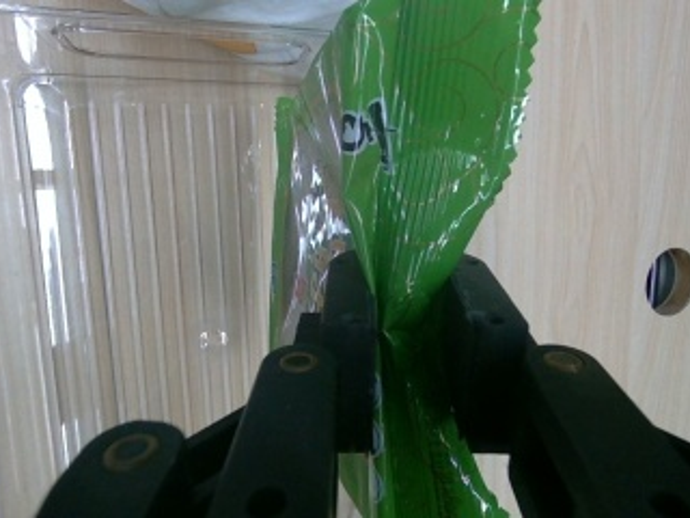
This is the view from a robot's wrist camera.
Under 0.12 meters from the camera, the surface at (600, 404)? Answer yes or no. Yes.
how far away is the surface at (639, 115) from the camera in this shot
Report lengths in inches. 11.8 inches.
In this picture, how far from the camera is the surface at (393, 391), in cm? 7.4 centimeters.
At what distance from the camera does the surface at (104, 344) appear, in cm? 23.1 centimeters.
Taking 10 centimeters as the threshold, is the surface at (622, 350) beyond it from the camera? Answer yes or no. Yes.
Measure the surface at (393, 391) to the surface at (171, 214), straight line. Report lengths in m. 0.187 meters.
